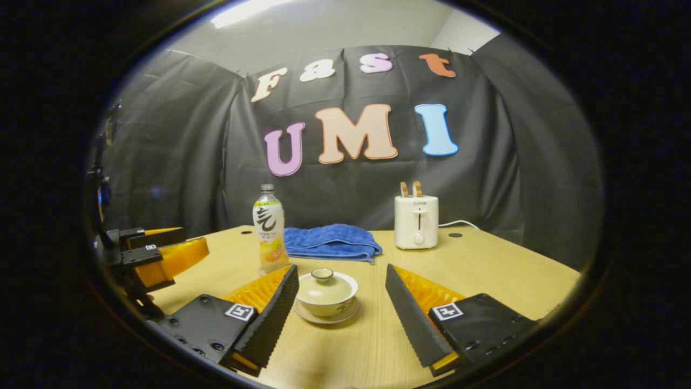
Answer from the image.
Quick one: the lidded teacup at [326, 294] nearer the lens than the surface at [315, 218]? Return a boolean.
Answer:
true
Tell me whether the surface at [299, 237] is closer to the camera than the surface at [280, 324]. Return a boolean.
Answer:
false
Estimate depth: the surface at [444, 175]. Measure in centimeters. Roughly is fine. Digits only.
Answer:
70
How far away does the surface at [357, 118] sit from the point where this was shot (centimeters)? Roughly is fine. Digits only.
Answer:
81
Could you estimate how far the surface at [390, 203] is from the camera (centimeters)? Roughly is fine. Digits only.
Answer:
80
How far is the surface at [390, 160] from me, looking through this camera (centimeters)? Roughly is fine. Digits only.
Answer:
79
